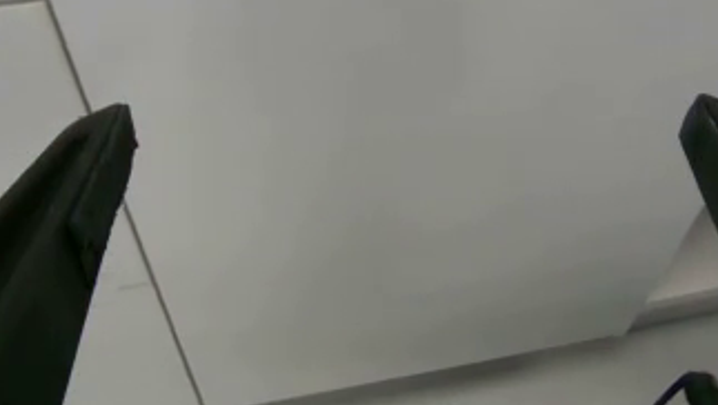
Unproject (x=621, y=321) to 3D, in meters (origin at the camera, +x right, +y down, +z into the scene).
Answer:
(0.219, 0.099, 0.614)

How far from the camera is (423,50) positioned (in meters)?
0.312

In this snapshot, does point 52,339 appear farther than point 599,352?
No

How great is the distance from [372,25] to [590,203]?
0.702ft

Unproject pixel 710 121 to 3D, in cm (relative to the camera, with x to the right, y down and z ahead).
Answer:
(5.9, -1.4, 12.2)

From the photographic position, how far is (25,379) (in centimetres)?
8.8

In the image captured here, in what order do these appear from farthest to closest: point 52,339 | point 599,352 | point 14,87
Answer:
point 599,352 > point 14,87 > point 52,339

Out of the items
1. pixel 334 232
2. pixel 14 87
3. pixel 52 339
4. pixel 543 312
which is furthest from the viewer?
pixel 543 312

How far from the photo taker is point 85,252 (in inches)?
4.26

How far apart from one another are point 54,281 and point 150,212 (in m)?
0.273

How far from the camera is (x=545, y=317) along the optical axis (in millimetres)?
567

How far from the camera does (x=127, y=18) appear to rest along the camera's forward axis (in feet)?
0.886

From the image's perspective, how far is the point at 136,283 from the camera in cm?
40.9

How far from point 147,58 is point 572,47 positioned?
18.5 centimetres

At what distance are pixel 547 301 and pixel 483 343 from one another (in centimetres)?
6.8

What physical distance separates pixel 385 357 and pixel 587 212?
0.194 metres

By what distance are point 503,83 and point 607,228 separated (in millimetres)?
180

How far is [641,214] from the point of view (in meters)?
0.470

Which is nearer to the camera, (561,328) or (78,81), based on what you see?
(78,81)

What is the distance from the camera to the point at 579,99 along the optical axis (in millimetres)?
359

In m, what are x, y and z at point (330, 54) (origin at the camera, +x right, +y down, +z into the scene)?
(-0.012, -0.061, 0.303)

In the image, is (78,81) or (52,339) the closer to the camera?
(52,339)

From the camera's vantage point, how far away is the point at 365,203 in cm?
39.3
